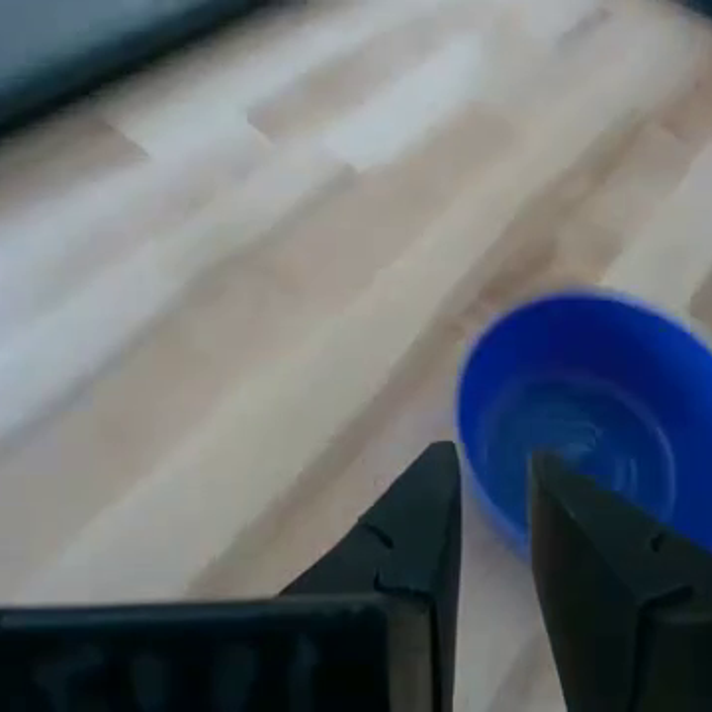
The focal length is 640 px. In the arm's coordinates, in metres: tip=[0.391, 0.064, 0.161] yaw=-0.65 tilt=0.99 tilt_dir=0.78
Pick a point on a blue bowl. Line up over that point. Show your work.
Blue bowl: at (592, 382)
Going straight down, the gripper lands at: (387, 657)
Gap right in the picture: about 0.087 m
Gap up in the picture: about 0.117 m
Picture right, in the arm's axes = (cos(yaw), sin(yaw)) = (cos(-0.65), sin(-0.65)) = (0.796, -0.605)
Picture up, in the arm's axes = (-sin(yaw), cos(yaw)) = (0.605, 0.796)
Move = gap right * picture right + gap up * picture up = 0.087 * (0.796, -0.605) + 0.117 * (0.605, 0.796) = (0.140, 0.040) m
New position = tip + move = (0.391, 0.064) + (0.140, 0.040) = (0.531, 0.104) m
Length of the move = sqrt(0.140^2 + 0.040^2) = 0.146 m
Lined up already (within 0.02 m)? 0.146 >= 0.02, so no
